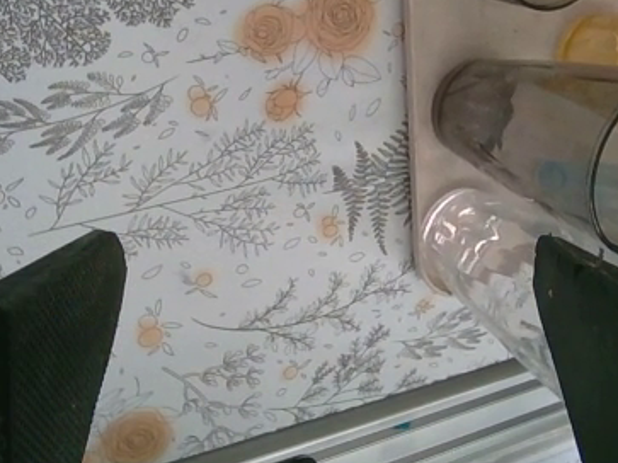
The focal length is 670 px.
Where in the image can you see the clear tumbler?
(489, 256)

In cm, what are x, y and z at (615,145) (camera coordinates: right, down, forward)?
(16.1, -4.5, 34.3)

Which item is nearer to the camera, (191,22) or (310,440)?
(191,22)

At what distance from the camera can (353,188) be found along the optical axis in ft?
1.292

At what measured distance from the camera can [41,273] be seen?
0.116 m

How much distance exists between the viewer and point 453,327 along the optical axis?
0.466m

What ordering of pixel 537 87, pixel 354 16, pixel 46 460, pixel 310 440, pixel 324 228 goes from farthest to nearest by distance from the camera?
pixel 310 440, pixel 324 228, pixel 354 16, pixel 537 87, pixel 46 460

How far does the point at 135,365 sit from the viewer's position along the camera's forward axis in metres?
0.380

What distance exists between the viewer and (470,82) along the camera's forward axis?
0.360 m

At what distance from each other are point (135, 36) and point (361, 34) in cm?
12.3

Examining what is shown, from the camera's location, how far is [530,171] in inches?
12.13

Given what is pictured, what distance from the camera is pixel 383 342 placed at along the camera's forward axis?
0.445m

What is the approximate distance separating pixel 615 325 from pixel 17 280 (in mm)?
97

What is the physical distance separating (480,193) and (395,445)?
194mm

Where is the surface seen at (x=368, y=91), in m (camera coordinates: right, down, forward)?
(0.034, -0.080, 0.375)

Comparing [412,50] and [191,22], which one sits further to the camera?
[412,50]

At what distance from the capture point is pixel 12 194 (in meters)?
0.321

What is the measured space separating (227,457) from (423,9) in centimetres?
29.5

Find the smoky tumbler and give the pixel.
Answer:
(583, 145)
